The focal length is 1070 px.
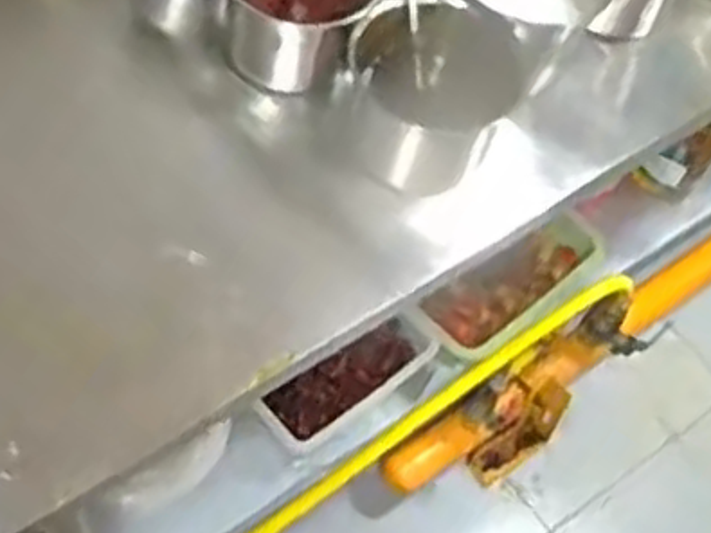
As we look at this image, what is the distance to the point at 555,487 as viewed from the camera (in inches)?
58.98

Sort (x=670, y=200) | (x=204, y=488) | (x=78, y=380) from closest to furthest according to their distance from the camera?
(x=78, y=380), (x=204, y=488), (x=670, y=200)

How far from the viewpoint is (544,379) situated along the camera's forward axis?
1.449 metres

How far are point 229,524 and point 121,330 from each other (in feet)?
1.725

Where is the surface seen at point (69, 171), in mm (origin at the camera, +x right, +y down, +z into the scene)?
(-222, -73, 817)

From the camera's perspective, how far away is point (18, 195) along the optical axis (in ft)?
2.620

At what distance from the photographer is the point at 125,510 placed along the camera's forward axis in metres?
1.199

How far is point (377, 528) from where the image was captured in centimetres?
144.7

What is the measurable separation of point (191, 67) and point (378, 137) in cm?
18.0

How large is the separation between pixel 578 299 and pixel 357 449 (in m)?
0.335

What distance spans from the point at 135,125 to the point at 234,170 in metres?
0.087

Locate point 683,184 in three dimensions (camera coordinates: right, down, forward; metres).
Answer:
(0.458, -0.115, 1.554)

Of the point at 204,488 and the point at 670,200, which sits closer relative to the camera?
the point at 204,488

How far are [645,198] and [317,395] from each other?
1.973ft

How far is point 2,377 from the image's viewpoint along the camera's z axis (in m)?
0.729

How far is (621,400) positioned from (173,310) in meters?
0.891

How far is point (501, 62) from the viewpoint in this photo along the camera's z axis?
0.819 metres

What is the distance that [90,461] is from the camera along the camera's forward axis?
687mm

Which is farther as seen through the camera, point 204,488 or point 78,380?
point 204,488

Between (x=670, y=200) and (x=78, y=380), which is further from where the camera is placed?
(x=670, y=200)

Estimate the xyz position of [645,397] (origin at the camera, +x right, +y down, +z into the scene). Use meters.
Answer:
(0.397, 0.180, 1.517)

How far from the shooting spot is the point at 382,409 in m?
1.294

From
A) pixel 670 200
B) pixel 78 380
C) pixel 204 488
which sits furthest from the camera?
pixel 670 200
